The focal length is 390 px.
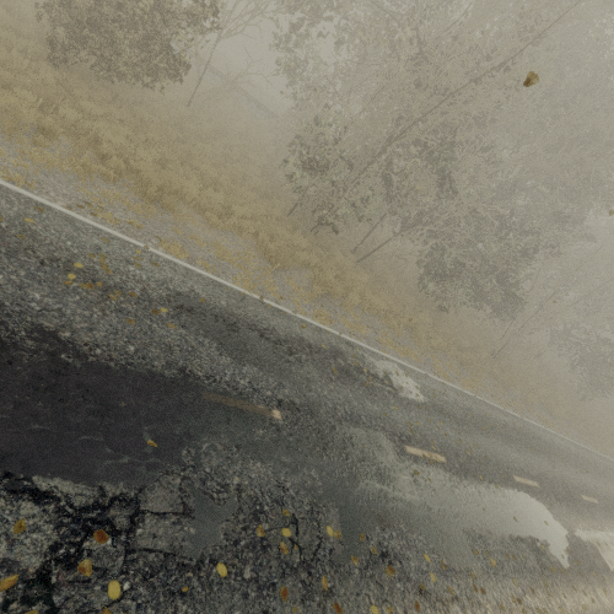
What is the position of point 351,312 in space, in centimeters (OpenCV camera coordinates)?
(149, 22, 1325)

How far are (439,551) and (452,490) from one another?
1969 millimetres

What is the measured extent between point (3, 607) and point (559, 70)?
24662 millimetres

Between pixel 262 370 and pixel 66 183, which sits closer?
pixel 262 370

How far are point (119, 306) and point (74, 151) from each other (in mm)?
5196

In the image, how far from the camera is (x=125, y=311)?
6184 mm

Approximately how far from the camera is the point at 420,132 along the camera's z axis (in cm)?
1287

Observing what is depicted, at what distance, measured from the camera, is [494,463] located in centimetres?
1108

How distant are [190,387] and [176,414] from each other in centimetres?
60

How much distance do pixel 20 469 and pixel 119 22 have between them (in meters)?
13.2

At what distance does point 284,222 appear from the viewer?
15131mm

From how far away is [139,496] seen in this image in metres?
4.22

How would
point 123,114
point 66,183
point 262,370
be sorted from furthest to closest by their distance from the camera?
1. point 123,114
2. point 66,183
3. point 262,370

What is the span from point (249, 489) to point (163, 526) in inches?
51.9

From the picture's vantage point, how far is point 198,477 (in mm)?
4847

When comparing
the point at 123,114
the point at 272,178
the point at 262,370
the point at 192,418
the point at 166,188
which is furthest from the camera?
the point at 272,178

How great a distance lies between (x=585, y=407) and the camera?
1134 inches

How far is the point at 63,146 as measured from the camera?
30.2 ft

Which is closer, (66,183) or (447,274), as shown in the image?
(66,183)

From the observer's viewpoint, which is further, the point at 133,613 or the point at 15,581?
the point at 133,613

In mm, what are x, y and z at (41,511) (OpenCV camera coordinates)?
(-2523, 1944, 3557)

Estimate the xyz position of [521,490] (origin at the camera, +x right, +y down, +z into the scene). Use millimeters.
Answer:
(6021, 5188, 10928)

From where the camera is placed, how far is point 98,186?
29.3 feet
